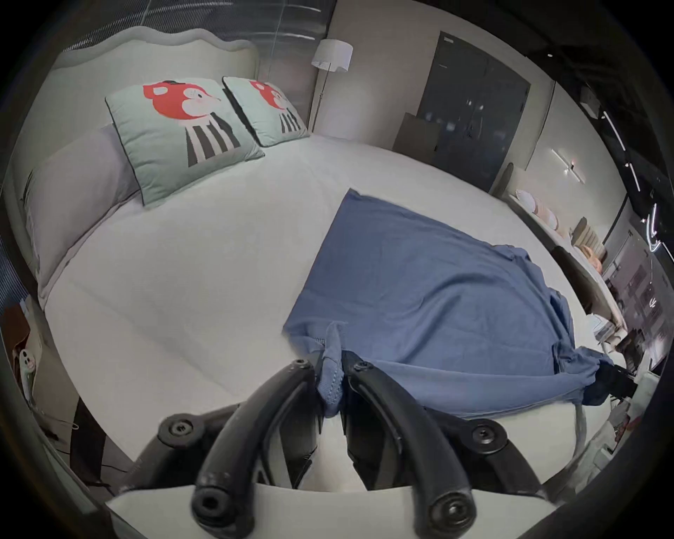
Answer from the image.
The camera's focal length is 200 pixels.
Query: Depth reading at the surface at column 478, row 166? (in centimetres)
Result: about 216.3 centimeters
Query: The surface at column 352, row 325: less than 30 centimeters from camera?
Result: yes
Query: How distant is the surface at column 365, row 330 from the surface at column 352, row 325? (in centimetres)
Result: about 1.5 centimeters
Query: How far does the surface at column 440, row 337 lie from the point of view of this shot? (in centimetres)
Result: about 21.2 centimeters
